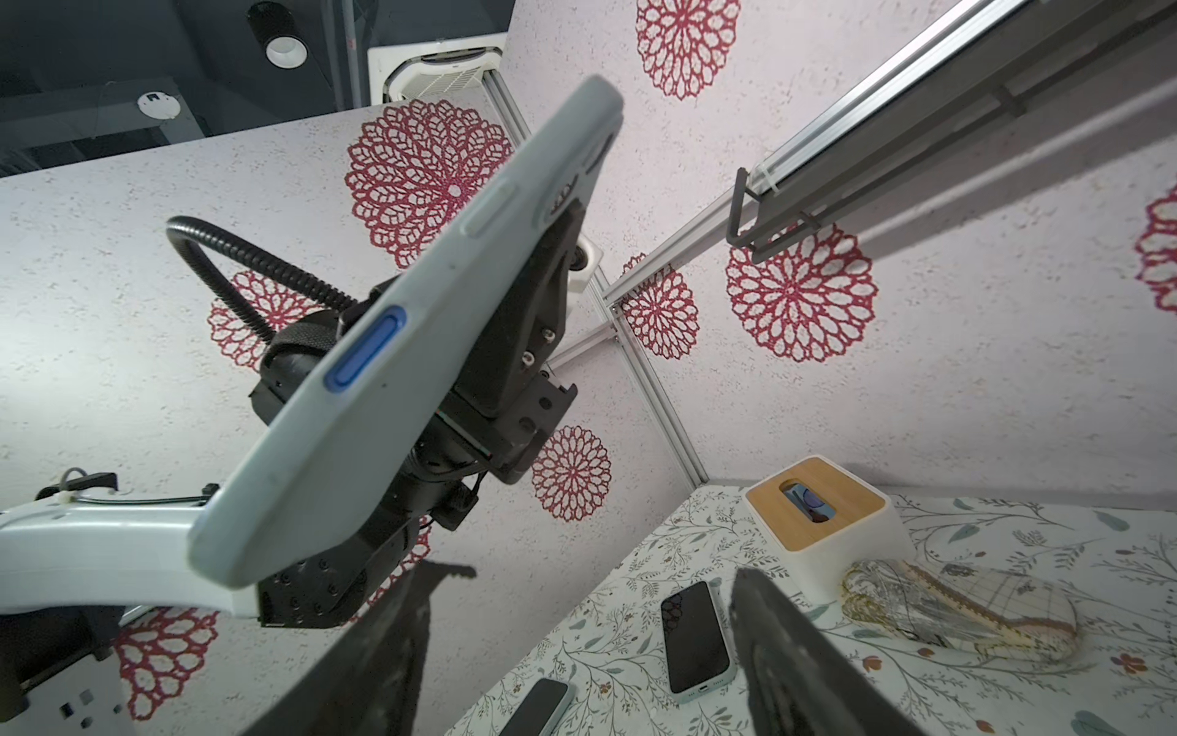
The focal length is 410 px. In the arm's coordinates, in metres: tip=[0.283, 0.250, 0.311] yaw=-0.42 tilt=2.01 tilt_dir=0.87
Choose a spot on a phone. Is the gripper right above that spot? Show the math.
Phone: at (700, 663)
Where the gripper would land: (586, 595)
Offset right in the image ≈ -0.009 m (measured parallel to the ground, though from here the point appears right of the landing spot)
Offset up in the image ≈ 0.363 m (measured parallel to the ground, though from here the point appears below the landing spot)
Image right, in the arm's axes = (cos(yaw), sin(yaw)) = (cos(-0.42), sin(-0.42)) = (0.913, -0.408)
Image up, in the arm's axes = (-sin(yaw), cos(yaw)) = (0.408, 0.913)
Move = offset right × image right + offset up × image up = -0.009 × (0.913, -0.408) + 0.363 × (0.408, 0.913) = (0.140, 0.335) m
Target = tip + move = (0.283, 0.250) + (0.140, 0.335) = (0.423, 0.585) m
Length of the move = √(0.140² + 0.335²) = 0.363 m
Lined up (within 0.02 m)? 0.363 ≥ 0.02, so no
